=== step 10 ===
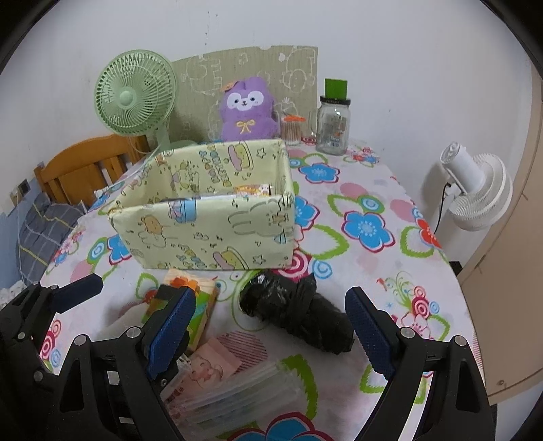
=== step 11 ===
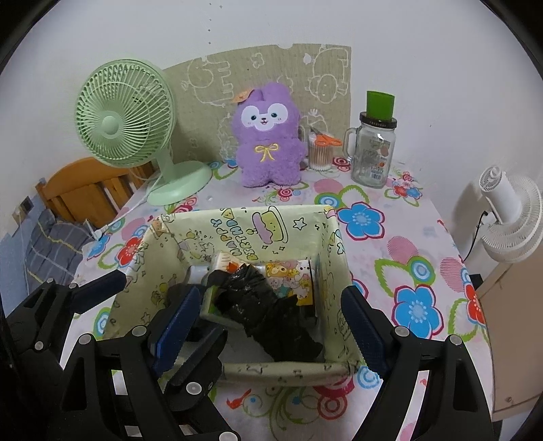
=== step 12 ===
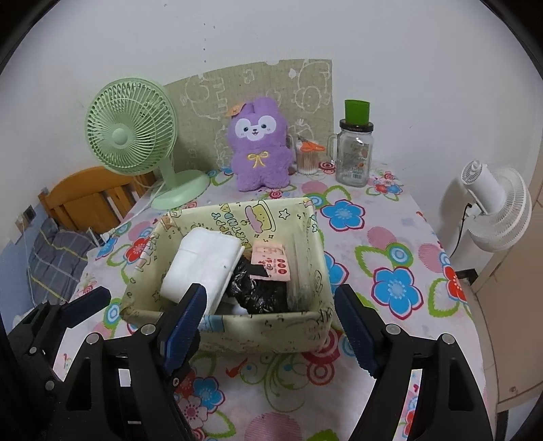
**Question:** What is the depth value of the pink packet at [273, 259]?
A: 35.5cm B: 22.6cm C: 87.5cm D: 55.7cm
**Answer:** B

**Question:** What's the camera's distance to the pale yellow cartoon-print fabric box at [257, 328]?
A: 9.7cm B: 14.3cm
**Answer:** B

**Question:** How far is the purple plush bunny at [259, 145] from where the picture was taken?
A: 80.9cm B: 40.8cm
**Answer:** B

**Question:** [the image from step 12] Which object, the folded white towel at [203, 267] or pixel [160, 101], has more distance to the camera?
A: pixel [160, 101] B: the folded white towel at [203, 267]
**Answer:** A

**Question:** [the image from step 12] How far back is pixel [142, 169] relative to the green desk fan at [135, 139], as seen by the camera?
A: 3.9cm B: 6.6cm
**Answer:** B

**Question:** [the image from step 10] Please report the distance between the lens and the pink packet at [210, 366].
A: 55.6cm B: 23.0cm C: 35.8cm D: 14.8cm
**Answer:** D

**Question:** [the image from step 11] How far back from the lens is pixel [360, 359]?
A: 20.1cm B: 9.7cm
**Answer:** B

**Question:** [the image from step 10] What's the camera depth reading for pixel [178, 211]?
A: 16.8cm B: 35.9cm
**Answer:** A

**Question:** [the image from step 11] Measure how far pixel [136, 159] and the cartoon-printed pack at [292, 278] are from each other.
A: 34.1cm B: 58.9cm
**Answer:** A

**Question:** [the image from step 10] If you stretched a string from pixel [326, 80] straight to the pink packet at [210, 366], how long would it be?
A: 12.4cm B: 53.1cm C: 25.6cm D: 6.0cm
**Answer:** B

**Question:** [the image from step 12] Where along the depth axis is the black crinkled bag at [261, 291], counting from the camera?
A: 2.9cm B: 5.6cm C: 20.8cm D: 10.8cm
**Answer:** C

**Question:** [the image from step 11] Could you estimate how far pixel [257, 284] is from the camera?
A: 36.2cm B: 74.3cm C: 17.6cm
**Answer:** C

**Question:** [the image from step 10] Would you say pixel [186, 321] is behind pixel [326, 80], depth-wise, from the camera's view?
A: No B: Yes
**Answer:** A

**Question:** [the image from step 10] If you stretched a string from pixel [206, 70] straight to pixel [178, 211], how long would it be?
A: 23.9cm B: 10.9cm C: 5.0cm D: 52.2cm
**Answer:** D

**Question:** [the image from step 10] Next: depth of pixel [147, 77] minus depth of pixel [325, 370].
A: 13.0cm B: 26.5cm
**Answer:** A

